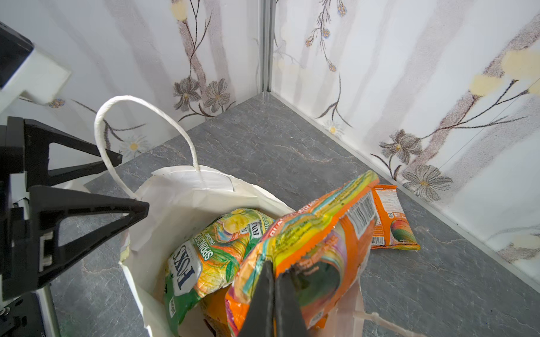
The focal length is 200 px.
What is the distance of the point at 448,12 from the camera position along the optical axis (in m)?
0.338

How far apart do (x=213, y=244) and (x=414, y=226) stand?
0.480 meters

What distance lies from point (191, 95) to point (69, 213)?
53.6cm

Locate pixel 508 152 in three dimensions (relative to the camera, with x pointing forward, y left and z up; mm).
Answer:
(377, -462, 29)

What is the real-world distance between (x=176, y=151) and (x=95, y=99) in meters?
0.203

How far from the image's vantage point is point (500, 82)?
0.338m

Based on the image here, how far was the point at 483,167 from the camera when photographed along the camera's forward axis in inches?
16.39

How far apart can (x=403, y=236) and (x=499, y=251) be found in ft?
0.832

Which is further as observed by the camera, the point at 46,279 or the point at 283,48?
the point at 283,48

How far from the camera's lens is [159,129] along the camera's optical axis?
60.4 centimetres

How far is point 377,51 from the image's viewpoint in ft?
1.479

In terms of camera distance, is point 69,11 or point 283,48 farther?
point 283,48

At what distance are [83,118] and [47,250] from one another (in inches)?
17.54

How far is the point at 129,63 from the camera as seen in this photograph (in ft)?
1.487

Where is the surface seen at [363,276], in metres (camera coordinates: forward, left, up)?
(0.418, -0.193, -0.206)

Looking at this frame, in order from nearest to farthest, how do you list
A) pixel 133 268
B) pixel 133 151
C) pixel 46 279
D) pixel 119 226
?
1. pixel 46 279
2. pixel 119 226
3. pixel 133 268
4. pixel 133 151

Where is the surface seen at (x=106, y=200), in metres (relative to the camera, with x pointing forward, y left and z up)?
(0.159, 0.127, -0.023)

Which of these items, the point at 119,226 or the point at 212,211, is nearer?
the point at 119,226

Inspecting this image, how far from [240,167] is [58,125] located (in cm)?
40.3

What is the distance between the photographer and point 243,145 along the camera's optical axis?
0.597 meters

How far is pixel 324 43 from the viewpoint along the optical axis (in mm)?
535

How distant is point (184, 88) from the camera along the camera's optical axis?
1.902ft

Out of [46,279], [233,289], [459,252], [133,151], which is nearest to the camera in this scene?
[233,289]
